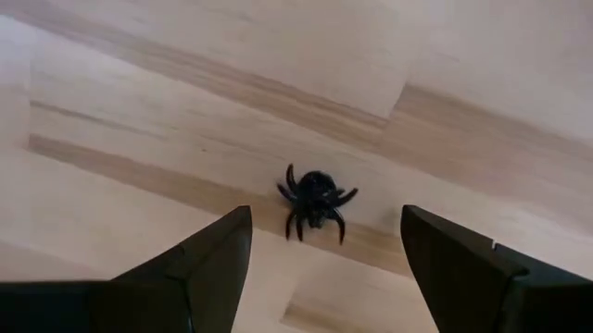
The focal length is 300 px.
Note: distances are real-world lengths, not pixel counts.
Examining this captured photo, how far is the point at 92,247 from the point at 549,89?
7.11 inches

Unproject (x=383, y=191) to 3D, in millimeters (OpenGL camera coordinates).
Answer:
(30, -10, -112)

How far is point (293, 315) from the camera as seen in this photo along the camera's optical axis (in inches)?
5.25

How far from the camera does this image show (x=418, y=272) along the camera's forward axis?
92 millimetres

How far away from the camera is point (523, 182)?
0.110m

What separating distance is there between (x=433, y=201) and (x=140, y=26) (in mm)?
118

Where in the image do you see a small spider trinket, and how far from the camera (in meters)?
(314, 203), 0.113 meters

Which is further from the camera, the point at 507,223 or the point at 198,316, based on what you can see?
the point at 507,223

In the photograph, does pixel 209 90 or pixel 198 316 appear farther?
pixel 209 90

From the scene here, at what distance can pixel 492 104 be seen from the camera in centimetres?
10.1

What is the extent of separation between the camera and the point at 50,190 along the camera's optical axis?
11.3cm

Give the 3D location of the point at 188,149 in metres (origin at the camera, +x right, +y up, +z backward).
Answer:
(-0.041, 0.006, -0.107)

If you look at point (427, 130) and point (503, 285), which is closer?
point (503, 285)

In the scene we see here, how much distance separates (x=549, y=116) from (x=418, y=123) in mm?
45

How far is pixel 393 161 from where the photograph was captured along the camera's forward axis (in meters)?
0.108

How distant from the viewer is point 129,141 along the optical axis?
107 millimetres

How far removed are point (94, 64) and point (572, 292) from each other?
133 mm

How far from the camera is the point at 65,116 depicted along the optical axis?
0.340 ft
